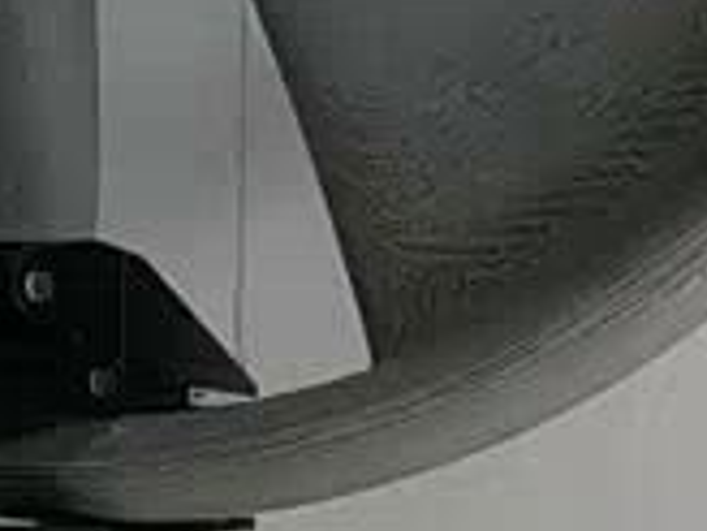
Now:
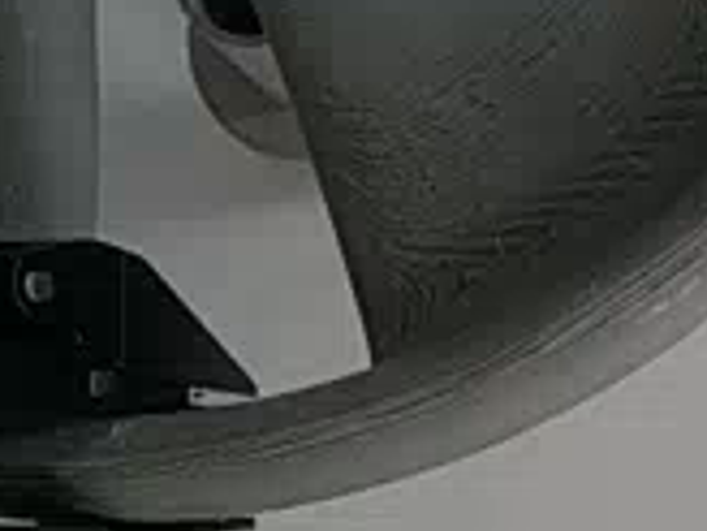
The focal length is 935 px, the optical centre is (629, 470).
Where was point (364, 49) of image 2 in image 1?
moved
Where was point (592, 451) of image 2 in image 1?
out of view
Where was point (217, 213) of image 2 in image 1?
hidden
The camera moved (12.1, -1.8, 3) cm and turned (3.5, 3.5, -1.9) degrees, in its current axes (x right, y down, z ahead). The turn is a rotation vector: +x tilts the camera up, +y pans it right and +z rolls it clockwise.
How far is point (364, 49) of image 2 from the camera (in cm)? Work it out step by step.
In image 1: it moved, so can't triangulate
Estimated depth ≈ 14.0 cm
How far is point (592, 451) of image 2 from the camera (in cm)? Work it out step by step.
In image 1: out of view, so can't triangulate
Estimated depth ≈ 34.4 cm
